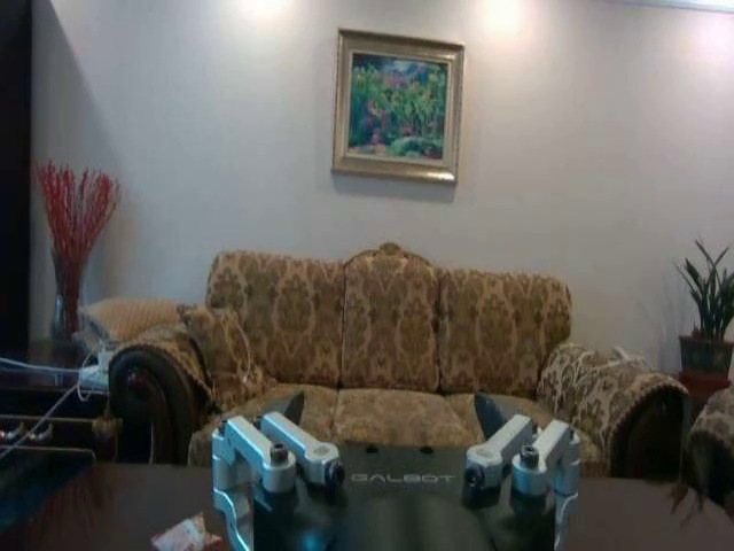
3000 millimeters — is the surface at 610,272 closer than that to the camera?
yes
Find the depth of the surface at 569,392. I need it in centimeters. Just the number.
174
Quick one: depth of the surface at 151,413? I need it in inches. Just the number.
54
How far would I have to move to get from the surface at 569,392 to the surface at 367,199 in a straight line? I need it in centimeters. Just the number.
135
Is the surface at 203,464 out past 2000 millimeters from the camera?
no
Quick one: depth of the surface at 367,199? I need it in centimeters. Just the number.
231
